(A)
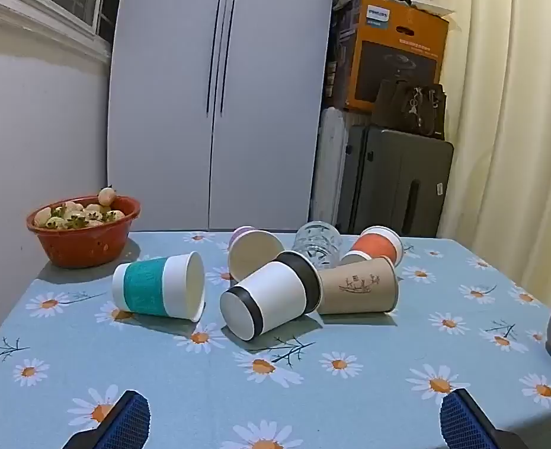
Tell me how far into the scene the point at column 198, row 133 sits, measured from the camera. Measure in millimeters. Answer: 1680
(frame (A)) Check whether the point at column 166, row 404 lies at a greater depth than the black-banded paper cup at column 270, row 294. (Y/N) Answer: N
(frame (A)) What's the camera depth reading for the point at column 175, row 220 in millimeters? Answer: 1792
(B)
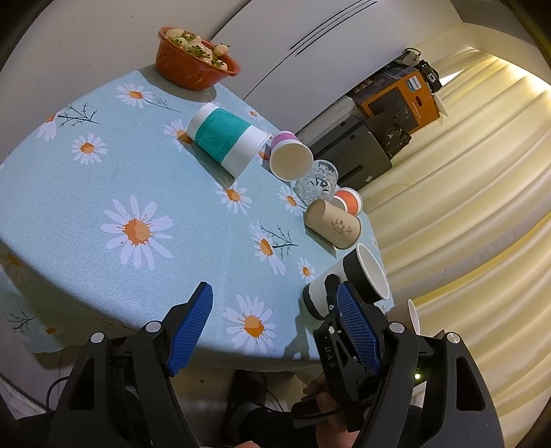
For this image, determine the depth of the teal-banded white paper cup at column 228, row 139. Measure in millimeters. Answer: 225
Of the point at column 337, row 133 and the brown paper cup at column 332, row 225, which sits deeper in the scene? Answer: point at column 337, row 133
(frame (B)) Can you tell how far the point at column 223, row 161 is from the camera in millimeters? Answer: 242
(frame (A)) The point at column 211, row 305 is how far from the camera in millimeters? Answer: 424
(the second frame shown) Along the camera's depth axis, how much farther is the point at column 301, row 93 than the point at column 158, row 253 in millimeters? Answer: 1199
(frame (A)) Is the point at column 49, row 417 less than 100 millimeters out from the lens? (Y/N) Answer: N
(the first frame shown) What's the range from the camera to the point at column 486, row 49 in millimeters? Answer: 1154
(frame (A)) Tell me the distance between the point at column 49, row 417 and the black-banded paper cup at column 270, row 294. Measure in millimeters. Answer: 238
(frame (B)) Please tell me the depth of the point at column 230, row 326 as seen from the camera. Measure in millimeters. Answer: 170
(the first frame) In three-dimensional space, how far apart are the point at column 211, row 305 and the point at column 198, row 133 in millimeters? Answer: 1396
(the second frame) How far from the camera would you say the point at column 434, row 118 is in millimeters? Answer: 1100
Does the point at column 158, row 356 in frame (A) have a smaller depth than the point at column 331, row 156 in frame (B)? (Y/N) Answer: Y
